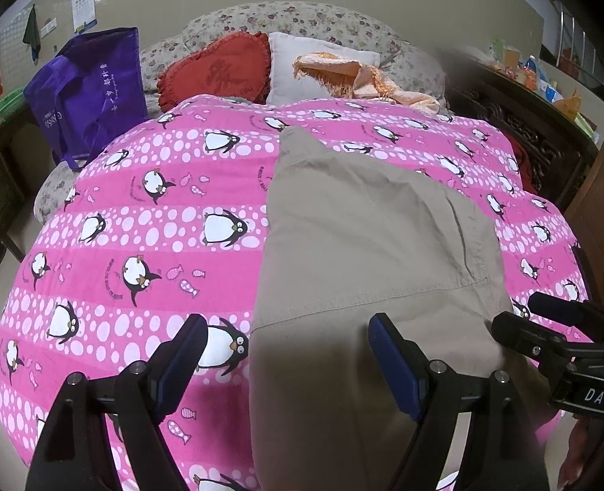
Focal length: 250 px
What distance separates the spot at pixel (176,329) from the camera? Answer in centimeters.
19.5 cm
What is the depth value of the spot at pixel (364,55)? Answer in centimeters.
67.9 cm
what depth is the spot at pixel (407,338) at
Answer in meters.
0.124 m
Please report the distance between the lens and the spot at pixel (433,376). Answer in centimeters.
6.6 cm
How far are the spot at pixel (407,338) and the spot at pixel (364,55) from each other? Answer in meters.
0.945 m
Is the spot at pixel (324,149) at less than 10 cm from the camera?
no
